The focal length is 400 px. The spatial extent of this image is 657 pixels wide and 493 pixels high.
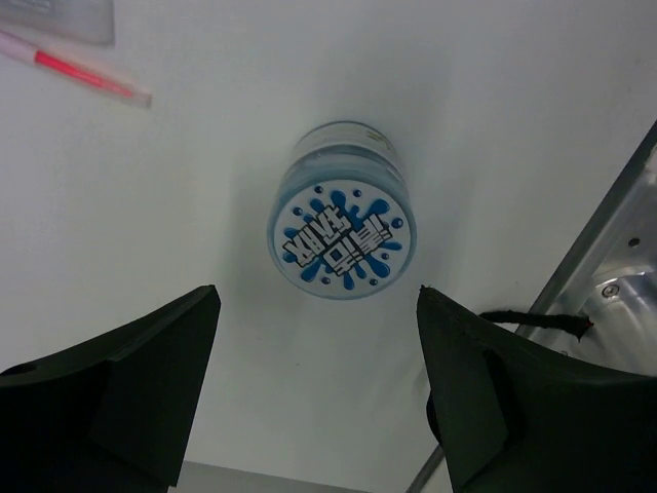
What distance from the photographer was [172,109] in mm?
212

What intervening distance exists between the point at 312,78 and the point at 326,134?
2.9 cm

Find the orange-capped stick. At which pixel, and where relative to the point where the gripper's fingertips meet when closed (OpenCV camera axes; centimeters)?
(84, 74), offset (-11.9, -10.6, 5.2)

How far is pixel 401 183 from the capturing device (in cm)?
17.5

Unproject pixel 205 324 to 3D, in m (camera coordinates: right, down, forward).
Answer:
(-0.044, 0.027, 0.139)

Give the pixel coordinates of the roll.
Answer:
(343, 226)

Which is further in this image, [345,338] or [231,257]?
[345,338]

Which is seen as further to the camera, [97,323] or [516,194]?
[97,323]

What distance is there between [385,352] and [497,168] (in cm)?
15.5

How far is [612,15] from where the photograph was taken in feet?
0.587

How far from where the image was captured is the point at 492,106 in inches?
7.97

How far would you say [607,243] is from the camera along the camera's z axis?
23.4cm

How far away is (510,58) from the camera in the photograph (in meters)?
0.190

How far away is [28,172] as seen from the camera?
236mm

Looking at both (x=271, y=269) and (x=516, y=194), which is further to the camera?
(x=271, y=269)

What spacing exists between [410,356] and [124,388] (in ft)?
0.806

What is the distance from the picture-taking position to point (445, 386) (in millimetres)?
115

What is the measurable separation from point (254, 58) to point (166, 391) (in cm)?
16.0

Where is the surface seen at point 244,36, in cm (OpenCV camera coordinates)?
(-4.2, -10.1, 19.2)
